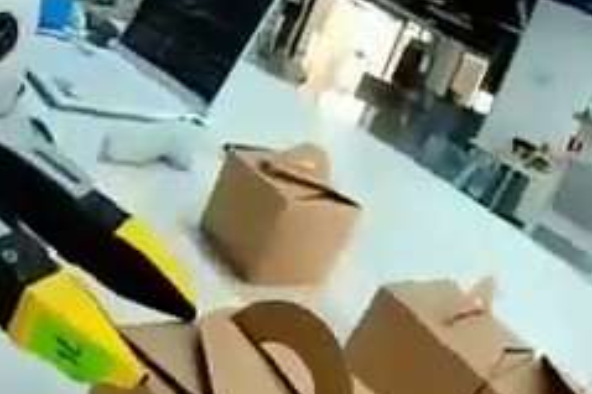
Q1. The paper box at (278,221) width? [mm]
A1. 137 mm

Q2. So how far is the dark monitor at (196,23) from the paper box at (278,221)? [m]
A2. 0.53 m

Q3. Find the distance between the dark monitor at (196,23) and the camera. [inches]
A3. 33 in

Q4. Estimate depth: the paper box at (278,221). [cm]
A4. 40 cm

